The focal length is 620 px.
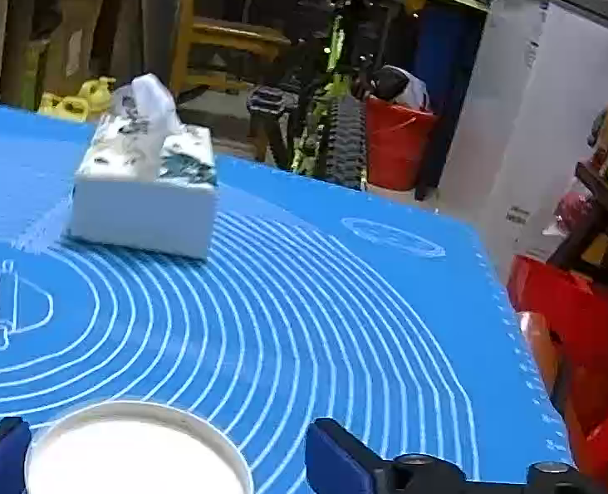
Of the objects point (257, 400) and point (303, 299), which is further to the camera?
point (303, 299)

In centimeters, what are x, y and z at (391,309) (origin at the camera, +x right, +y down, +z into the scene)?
(5.6, 3.9, 39.2)

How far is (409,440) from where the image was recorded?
27.8 cm

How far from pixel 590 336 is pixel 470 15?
1365 mm

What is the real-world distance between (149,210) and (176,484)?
0.842 feet

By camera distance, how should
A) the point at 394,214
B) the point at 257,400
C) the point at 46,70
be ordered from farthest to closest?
1. the point at 46,70
2. the point at 394,214
3. the point at 257,400

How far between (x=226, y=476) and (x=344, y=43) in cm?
103.2

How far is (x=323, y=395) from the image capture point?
11.49 inches

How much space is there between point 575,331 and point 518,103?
623mm

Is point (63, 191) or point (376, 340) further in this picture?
point (63, 191)

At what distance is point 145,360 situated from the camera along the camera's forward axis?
0.912ft

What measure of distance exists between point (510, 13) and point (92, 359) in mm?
1585

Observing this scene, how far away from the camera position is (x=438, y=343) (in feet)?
1.208

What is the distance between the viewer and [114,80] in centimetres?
179.2

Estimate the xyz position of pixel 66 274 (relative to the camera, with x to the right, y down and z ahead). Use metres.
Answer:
(-0.131, 0.015, 0.327)

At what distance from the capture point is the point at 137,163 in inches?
14.17

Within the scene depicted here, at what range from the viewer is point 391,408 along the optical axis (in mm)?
297

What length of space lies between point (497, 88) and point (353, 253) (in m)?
1.263

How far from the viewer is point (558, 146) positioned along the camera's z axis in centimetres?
131.3

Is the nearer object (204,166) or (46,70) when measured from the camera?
(204,166)

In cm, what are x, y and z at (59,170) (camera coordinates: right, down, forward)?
(-18.9, -6.2, 45.7)

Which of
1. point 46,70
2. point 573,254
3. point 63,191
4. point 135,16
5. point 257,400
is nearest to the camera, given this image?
point 257,400

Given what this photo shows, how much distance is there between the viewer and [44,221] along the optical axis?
0.375m
